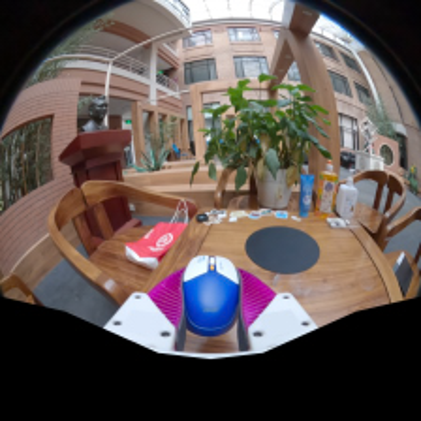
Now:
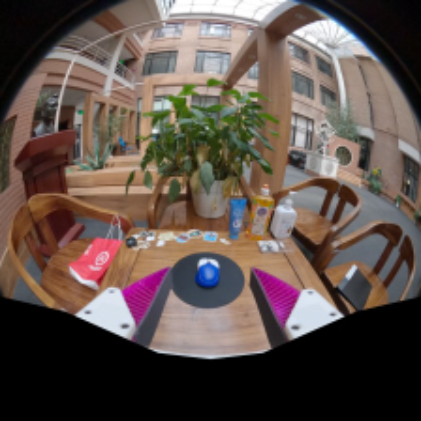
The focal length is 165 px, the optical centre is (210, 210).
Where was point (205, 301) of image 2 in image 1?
[284, 267]
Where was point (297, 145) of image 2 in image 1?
[346, 146]
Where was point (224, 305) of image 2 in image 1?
[303, 271]
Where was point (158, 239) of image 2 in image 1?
[230, 216]
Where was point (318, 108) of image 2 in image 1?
[358, 106]
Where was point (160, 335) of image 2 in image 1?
hidden
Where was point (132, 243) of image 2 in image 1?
[203, 218]
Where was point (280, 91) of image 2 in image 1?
[322, 86]
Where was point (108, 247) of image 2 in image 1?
[172, 229]
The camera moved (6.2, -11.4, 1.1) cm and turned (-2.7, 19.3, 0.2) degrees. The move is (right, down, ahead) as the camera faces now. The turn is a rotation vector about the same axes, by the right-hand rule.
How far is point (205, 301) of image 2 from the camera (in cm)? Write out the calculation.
In image 1: (284, 267)
Lens distortion: too large to triangulate
Depth ~ 36.6 cm
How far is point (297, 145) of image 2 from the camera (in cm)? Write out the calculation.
In image 1: (346, 146)
Lens distortion: too large to triangulate
Depth ~ 660.6 cm
